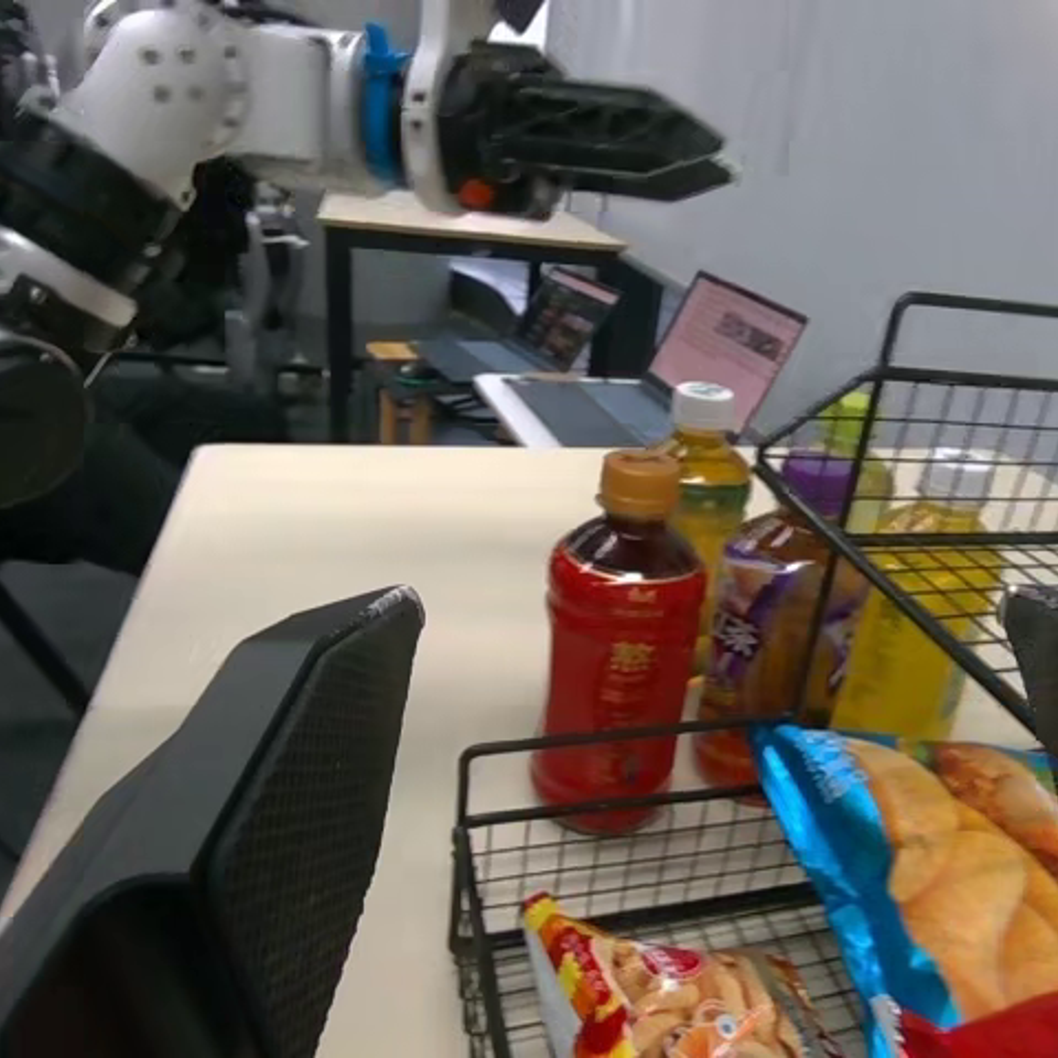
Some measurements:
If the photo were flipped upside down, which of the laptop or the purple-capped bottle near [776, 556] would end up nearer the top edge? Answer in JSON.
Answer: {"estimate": "the purple-capped bottle"}
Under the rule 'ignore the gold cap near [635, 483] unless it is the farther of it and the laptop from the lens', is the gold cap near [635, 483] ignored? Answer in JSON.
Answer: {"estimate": "yes"}
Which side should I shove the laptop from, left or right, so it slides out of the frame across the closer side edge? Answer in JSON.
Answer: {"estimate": "left"}
